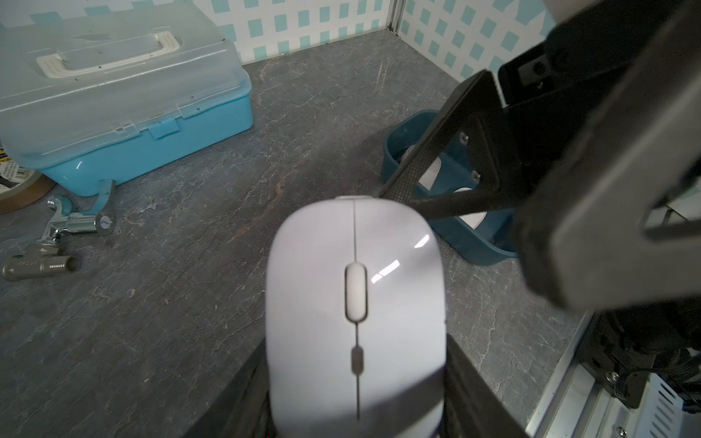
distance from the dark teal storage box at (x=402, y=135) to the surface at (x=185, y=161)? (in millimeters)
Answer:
341 mm
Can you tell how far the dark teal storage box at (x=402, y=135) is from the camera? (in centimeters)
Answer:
40.4 cm
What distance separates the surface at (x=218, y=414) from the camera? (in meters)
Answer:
0.061 m
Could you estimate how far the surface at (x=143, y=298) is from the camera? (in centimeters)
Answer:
27.3 cm
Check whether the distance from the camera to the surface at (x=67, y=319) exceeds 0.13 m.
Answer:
yes
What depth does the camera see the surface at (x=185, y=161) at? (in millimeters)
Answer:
371 mm
